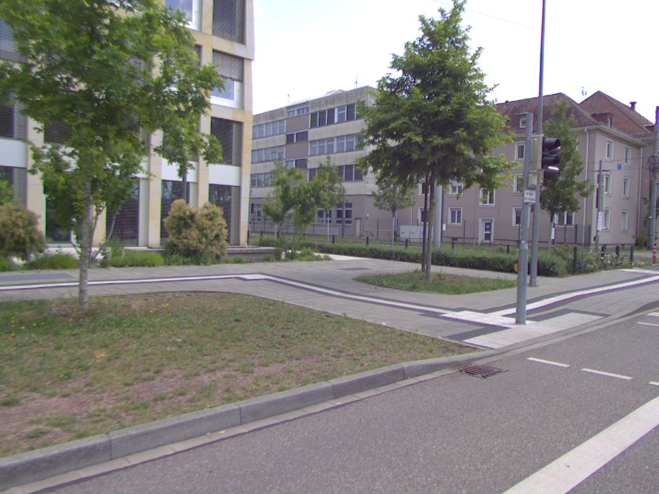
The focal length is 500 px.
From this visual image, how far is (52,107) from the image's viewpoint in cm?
782

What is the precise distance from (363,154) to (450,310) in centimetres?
810

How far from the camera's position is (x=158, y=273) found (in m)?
13.4

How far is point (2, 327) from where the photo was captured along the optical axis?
6.76 m

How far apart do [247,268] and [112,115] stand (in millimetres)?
7775

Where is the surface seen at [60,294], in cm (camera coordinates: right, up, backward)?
(-512, -86, -964)

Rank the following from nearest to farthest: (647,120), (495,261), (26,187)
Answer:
(495,261), (26,187), (647,120)

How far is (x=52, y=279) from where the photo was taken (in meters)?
11.5

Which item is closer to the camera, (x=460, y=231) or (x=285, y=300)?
(x=285, y=300)

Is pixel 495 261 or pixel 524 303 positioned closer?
pixel 524 303

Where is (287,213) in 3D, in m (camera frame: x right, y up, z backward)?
(-1.74, 1.36, -21.15)

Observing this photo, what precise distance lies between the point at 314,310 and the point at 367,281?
17.2 feet

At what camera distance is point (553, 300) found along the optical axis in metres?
10.8

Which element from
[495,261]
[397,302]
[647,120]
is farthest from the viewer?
[647,120]

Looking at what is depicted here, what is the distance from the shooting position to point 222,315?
802cm

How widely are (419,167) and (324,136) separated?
54.3 m

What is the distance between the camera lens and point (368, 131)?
15053 mm

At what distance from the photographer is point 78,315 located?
7686mm

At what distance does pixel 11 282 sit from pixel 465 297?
9895 mm

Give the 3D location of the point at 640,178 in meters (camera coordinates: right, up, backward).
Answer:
(35.79, 7.62, -56.58)

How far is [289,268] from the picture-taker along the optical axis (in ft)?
52.9

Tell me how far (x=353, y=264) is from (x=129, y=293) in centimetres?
926

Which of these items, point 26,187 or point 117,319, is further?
point 26,187
